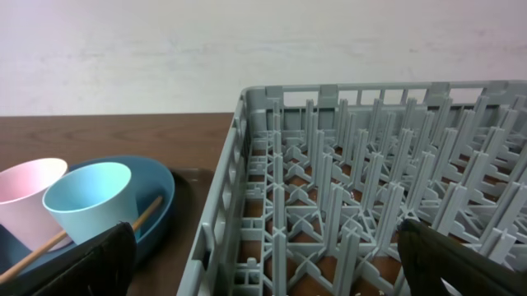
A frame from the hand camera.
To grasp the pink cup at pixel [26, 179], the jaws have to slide left.
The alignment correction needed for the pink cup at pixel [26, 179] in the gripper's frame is 265 mm left and 86 mm down.
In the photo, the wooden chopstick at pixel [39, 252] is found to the left of the gripper.
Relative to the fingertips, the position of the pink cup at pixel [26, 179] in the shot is higher.
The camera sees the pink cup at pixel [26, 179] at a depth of 297 mm.
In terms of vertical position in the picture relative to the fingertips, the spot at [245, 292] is further down.
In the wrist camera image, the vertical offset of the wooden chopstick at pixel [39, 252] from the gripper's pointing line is 118 mm down.
